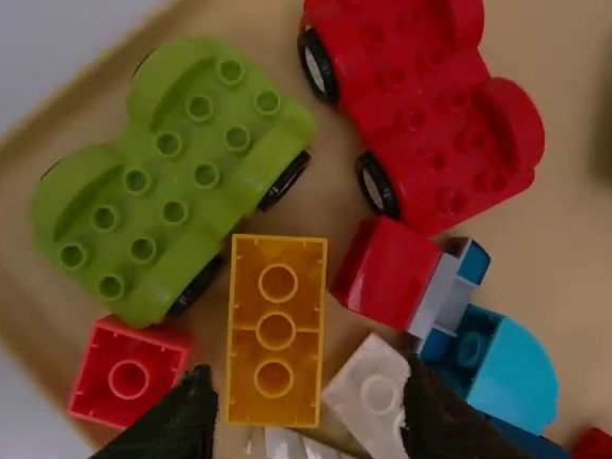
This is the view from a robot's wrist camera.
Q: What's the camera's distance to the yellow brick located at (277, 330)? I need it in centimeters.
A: 14.1cm.
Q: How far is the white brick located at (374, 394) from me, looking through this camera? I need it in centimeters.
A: 14.4cm.
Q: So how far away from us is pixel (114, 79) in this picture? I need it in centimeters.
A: 16.0cm.
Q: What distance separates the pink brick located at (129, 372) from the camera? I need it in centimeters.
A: 14.2cm.
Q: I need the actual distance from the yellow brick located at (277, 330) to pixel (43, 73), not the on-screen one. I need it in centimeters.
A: 13.3cm.
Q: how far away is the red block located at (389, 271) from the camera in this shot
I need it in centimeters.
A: 14.1cm.
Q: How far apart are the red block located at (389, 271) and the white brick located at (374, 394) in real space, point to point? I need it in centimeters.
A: 4.4cm.
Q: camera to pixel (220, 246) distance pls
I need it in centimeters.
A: 14.6cm.
